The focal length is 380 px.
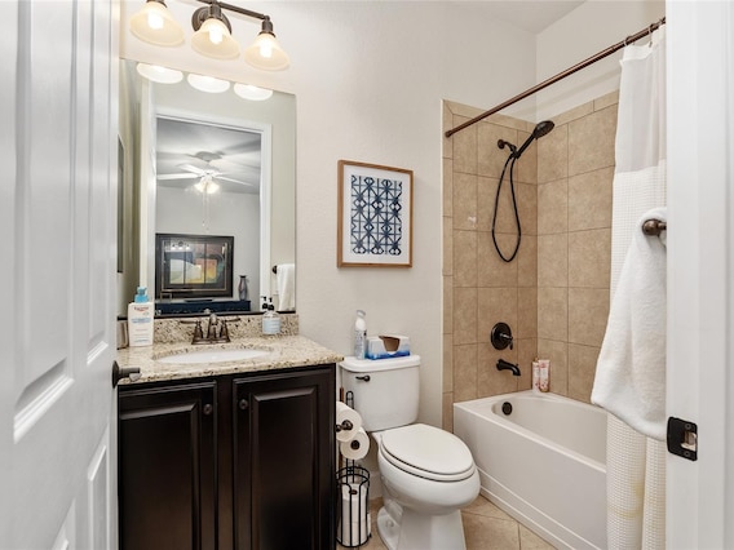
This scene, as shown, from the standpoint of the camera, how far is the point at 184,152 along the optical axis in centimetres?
173

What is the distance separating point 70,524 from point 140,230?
1.33 m

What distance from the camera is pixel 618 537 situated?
4.30ft

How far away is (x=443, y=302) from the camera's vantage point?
229 centimetres

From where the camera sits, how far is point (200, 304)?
175 cm

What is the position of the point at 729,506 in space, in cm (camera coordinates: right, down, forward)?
(49, 31, 52)

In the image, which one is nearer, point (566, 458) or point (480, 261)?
point (566, 458)

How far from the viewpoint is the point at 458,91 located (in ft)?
7.71

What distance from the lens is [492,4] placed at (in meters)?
2.33

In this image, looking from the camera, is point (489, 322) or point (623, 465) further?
point (489, 322)

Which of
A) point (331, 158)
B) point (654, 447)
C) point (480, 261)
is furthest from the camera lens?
point (480, 261)

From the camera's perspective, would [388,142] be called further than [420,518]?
Yes

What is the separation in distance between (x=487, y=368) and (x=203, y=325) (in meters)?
1.68

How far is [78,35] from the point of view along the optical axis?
555 mm

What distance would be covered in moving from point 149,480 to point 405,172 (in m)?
1.81

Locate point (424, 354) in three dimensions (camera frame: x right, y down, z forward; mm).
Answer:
(334, 461, 2231)

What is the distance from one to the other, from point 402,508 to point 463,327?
1040 mm

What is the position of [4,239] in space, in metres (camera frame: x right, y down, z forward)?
(-0.32, -0.03, 0.33)

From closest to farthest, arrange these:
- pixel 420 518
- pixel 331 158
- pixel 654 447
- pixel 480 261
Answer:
pixel 654 447
pixel 420 518
pixel 331 158
pixel 480 261

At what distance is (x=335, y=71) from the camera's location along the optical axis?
2.01m

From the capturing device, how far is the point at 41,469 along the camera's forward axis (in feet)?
1.41

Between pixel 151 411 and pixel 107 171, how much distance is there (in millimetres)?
771

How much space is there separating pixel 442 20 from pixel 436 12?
0.19ft
